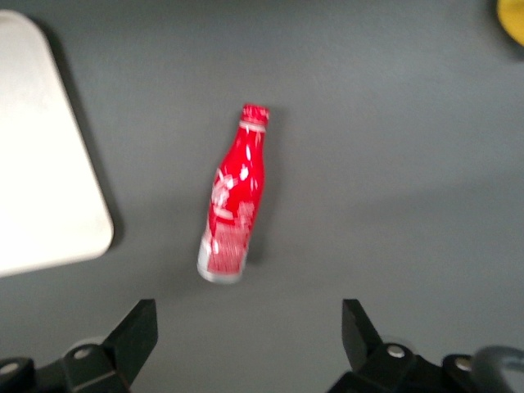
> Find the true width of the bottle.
51 millimeters
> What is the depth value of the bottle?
313 millimeters
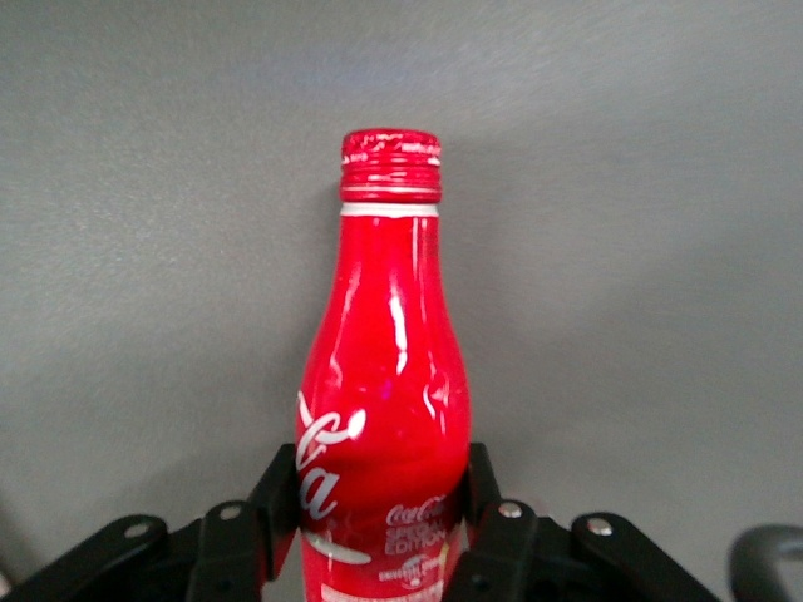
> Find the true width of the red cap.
18 millimeters
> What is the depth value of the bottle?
123 millimeters
